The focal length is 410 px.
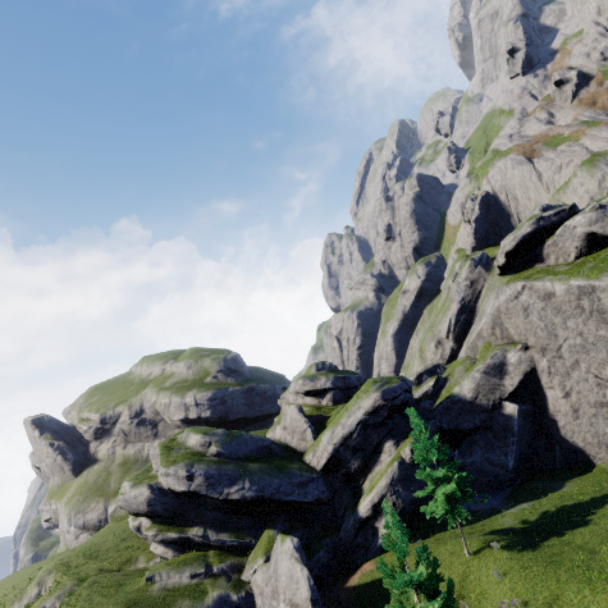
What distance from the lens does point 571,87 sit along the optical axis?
66830 millimetres

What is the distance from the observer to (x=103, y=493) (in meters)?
60.2

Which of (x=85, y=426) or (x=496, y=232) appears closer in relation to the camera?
(x=496, y=232)

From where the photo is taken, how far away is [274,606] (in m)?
30.9

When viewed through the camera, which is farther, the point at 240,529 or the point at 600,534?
the point at 240,529

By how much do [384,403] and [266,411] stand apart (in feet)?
102

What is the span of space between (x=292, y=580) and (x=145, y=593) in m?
12.6

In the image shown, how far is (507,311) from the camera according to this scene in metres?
40.2

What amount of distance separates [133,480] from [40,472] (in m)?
47.2

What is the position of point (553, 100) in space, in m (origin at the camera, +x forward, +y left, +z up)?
(70.13, -46.39, 37.80)

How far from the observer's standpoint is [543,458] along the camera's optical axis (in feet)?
130

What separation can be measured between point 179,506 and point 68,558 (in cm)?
1583

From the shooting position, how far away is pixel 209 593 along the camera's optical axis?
3345cm

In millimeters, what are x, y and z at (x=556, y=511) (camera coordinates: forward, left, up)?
(30777, -19527, -15933)

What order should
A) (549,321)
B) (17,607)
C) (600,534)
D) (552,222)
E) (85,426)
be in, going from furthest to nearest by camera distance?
(85,426) → (17,607) → (552,222) → (549,321) → (600,534)

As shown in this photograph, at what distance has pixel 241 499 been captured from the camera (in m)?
36.1

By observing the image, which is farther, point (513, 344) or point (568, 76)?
point (568, 76)

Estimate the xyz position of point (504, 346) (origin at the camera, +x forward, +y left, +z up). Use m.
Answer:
(40.63, -20.76, -4.29)

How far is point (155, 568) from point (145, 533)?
141 inches

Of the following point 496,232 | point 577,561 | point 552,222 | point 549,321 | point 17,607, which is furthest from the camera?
point 496,232

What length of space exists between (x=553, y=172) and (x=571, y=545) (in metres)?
50.2

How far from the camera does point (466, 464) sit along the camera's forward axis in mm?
40344

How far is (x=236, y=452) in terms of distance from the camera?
129 ft
